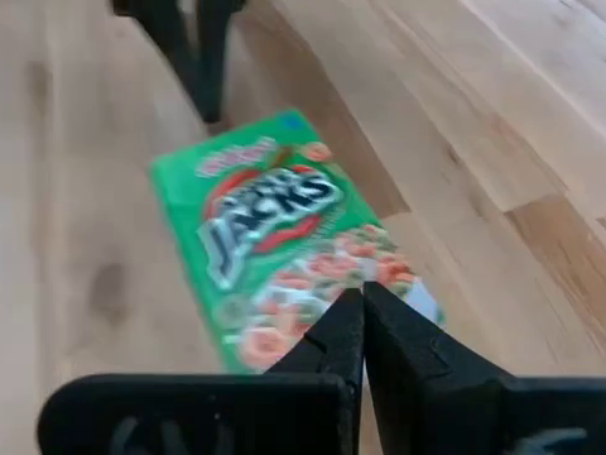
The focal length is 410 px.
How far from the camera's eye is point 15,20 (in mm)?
325

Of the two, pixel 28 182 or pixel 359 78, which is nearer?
pixel 28 182

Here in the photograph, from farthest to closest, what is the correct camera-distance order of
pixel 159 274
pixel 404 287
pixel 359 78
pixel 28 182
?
pixel 359 78, pixel 28 182, pixel 159 274, pixel 404 287

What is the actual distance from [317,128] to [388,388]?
19.7 centimetres

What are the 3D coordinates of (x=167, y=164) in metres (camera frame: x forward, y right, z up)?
(0.182, -0.059, 0.027)

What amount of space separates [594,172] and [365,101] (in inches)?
5.51

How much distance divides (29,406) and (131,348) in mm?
42

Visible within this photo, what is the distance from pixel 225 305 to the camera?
14.8cm

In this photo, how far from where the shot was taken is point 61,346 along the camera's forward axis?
0.18 m

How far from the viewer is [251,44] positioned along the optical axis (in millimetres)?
299

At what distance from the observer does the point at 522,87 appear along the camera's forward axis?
0.867ft

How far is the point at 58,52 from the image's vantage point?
30.0cm

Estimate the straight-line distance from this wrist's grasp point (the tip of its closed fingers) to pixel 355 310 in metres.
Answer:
0.03

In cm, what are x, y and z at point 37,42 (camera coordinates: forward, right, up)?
(30.8, -19.5, 13.6)

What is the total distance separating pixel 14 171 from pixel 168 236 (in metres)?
0.11

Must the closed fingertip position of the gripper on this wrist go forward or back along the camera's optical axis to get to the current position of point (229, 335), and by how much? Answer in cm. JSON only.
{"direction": "forward", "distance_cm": 3.6}

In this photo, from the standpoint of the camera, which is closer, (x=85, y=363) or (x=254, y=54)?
(x=85, y=363)

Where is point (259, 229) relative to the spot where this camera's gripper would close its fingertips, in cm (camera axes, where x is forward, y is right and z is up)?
(5.1, -3.3, 1.8)

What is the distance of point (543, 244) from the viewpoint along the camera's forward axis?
199 millimetres

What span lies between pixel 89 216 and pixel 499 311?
209 mm

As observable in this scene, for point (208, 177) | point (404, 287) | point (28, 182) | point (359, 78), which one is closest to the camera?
point (404, 287)

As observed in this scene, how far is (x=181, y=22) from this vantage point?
201 millimetres

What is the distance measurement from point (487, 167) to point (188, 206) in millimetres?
165

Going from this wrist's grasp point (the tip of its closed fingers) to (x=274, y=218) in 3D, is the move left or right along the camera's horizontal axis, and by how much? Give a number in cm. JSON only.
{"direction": "left", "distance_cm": 2.7}

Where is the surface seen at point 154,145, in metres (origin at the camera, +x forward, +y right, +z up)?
(0.246, -0.087, 0.048)

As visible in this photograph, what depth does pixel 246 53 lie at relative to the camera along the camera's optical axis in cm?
29.3

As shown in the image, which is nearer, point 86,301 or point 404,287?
point 404,287
